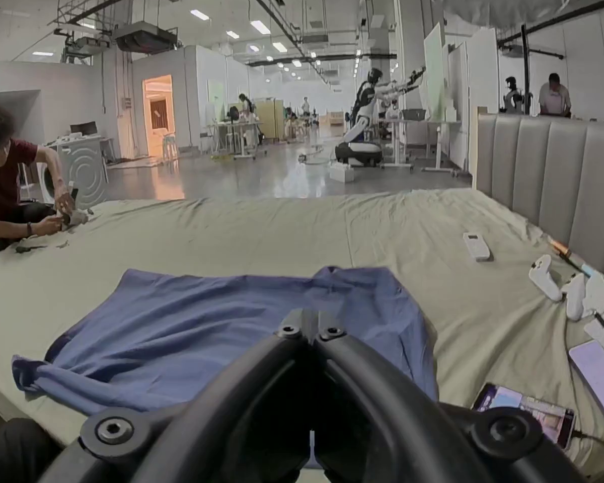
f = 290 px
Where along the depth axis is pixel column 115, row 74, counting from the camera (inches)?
221.2
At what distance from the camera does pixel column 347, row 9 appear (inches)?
231.1
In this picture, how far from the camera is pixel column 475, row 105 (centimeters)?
260.7
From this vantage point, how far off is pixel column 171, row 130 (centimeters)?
667.9
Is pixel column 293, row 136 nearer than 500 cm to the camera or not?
nope
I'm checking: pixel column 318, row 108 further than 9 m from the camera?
nope
